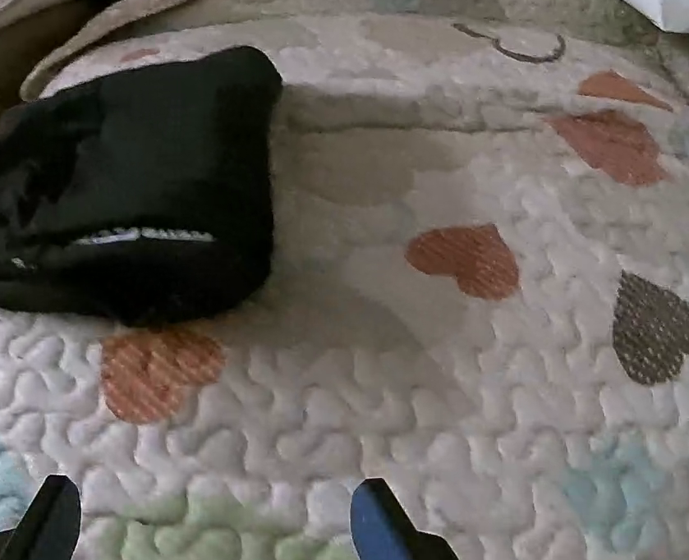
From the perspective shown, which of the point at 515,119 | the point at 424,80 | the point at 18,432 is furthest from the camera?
the point at 424,80

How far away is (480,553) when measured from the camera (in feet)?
0.56

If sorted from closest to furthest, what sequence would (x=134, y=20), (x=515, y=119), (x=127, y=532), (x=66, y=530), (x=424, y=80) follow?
(x=66, y=530) → (x=127, y=532) → (x=515, y=119) → (x=424, y=80) → (x=134, y=20)

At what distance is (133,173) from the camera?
22.9cm

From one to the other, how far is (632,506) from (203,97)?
0.965ft

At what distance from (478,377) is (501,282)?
0.06 meters

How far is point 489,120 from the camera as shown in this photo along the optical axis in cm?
34.7

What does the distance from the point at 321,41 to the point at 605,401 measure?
1.257 ft

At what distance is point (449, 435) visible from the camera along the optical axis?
0.21 m

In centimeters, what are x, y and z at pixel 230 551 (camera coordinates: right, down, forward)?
(-3.9, 10.1, 16.6)

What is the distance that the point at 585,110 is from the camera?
0.35 metres

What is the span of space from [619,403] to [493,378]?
68mm

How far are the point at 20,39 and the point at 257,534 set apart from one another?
609mm

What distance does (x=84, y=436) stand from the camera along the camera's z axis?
192mm

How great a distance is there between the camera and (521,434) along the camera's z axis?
20.7 centimetres

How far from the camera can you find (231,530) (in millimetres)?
172

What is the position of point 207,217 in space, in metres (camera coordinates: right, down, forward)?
(-0.058, -0.028, 0.211)

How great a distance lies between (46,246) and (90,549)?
0.14 metres

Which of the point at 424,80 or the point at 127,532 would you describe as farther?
the point at 424,80

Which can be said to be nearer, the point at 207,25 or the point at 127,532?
the point at 127,532

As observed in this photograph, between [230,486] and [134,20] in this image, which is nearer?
[230,486]

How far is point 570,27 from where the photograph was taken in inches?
19.73

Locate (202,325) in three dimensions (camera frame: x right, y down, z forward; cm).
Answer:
(-6.9, 2.2, 23.8)
